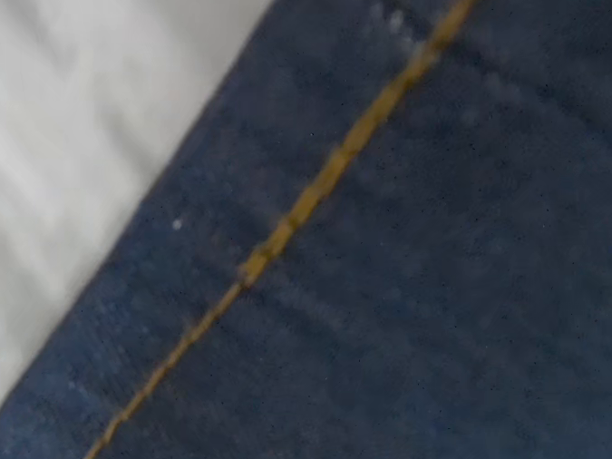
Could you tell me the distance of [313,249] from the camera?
0.071 m

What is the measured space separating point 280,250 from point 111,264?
21 mm

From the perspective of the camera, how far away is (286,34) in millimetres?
69

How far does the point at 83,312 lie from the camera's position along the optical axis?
74mm

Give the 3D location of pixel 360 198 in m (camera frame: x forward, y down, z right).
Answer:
(0.071, -0.003, 0.005)

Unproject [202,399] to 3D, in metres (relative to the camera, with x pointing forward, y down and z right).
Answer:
(0.074, 0.020, -0.013)

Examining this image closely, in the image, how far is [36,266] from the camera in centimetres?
7.5

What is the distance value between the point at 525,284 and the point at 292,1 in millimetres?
36

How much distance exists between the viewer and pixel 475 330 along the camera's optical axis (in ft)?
0.237

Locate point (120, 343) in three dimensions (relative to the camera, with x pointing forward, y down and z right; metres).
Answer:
(0.074, 0.013, -0.023)

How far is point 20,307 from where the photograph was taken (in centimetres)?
7.6

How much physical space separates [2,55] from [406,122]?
0.046 m

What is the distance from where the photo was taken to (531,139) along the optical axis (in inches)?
2.75

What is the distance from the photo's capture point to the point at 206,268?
7.2 cm

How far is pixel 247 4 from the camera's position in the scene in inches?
2.72

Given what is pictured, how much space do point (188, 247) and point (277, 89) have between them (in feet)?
0.061
